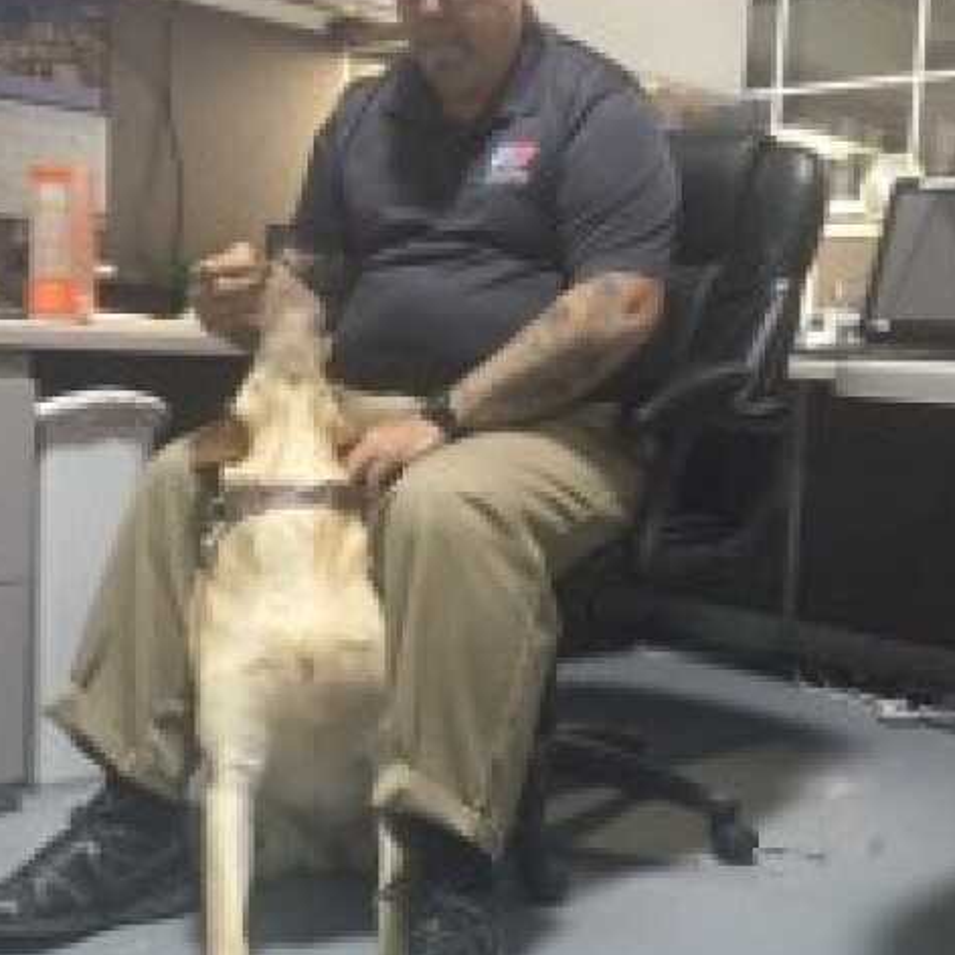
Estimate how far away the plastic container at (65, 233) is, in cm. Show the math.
Endpoints: (61, 165), (61, 320)
Physical span ≈ 21.2 cm
Span in the image = 320 − 165 = 155 px
Focal length ≈ 1470 px
Distance = focal length × physical span / span in the image = 1470 × 21.2 / 155 = 201.1 cm
